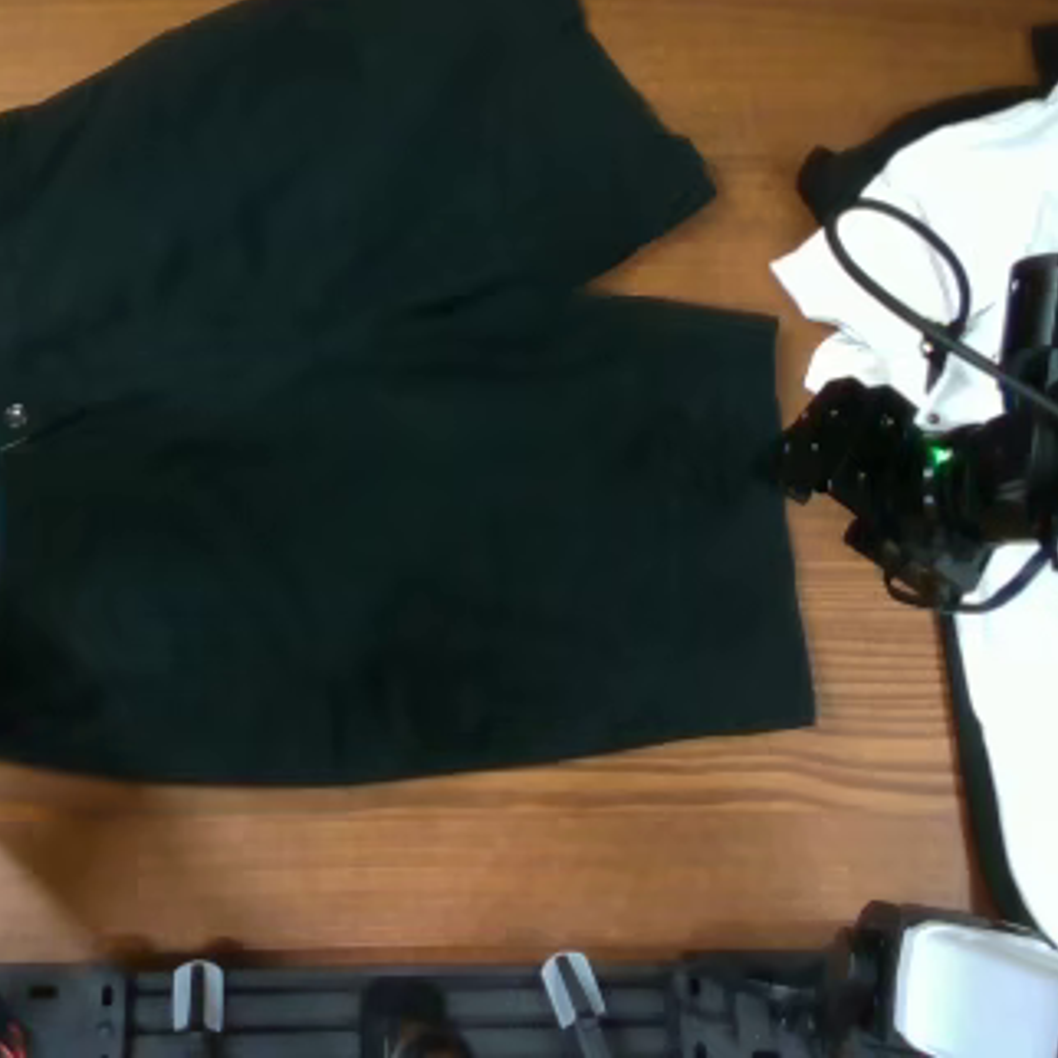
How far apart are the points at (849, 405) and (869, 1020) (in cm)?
29.9
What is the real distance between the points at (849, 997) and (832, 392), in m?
0.295
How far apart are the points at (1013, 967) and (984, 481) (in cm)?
21.3
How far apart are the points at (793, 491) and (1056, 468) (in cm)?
17.7
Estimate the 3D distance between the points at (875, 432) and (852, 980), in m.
0.263
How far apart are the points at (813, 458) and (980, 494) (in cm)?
9.8
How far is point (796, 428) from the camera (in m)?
0.803
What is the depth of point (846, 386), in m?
0.767
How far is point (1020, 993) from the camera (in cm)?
57.3
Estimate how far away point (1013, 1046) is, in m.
0.570
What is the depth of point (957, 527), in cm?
70.6
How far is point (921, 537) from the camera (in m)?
0.735
